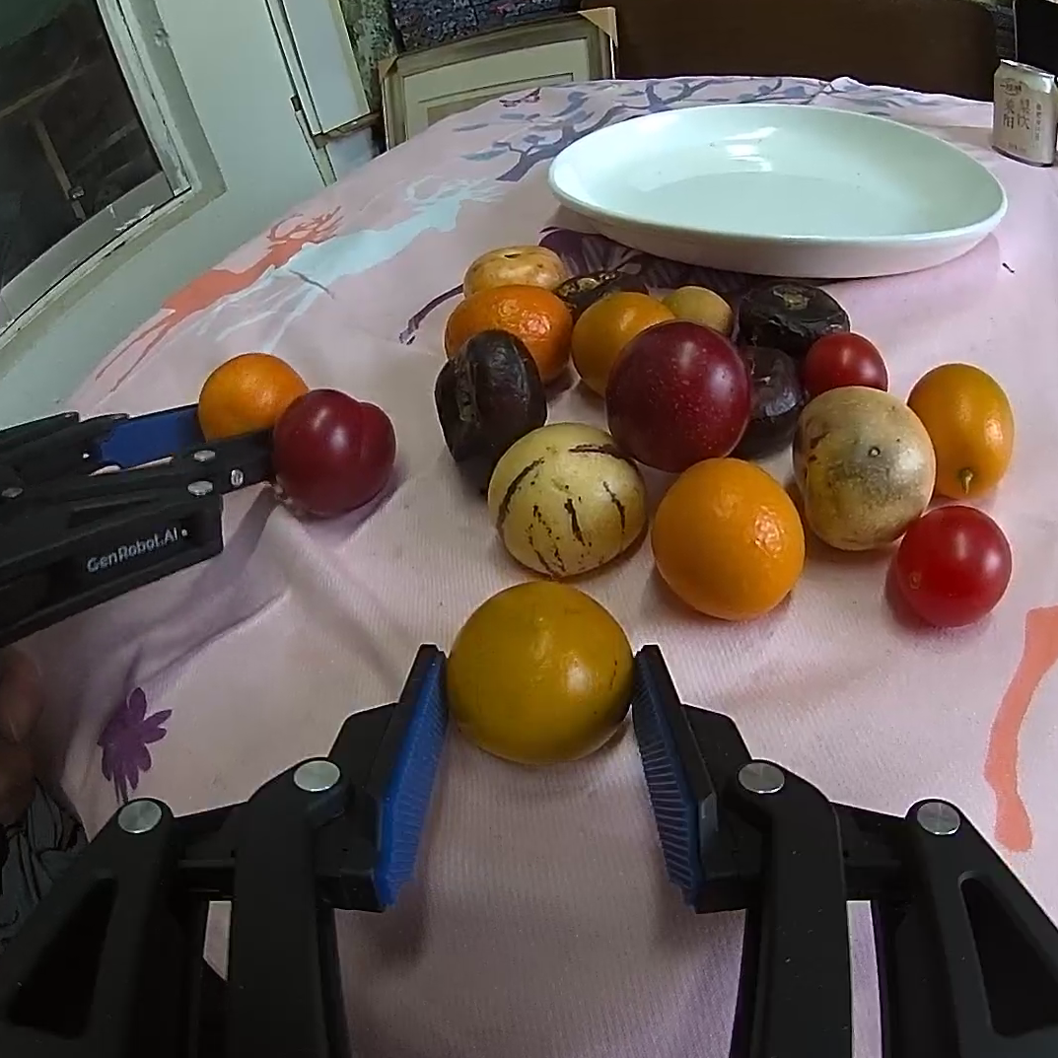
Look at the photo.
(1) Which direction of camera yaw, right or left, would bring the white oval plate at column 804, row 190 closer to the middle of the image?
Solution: right
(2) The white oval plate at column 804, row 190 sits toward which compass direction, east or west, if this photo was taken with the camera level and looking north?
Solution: east
